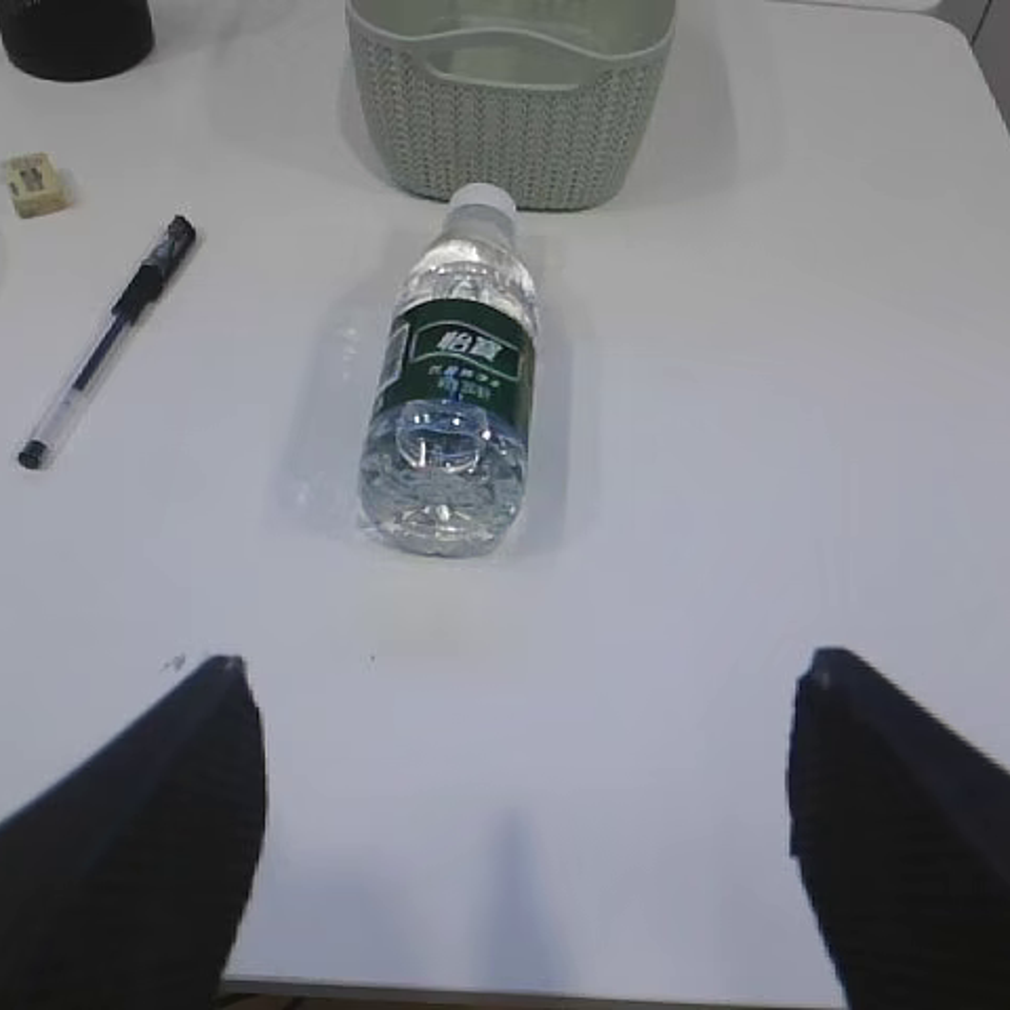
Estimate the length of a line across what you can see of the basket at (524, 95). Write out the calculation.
Actual size ≈ 13.3 cm
Edges: (362, 105), (651, 105)
Size in the image = 651 - 362 = 289 px
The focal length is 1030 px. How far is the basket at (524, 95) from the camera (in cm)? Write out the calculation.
Distance = focal length * actual size / size in the image = 1030 * 13.3 / 289 = 47.4 cm
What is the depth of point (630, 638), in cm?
37.3
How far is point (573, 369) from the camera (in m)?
0.455
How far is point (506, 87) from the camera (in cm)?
45.3
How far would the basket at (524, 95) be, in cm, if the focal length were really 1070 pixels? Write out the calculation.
Distance = focal length * actual size / size in the image = 1070 * 13.3 / 289 = 49.2 cm
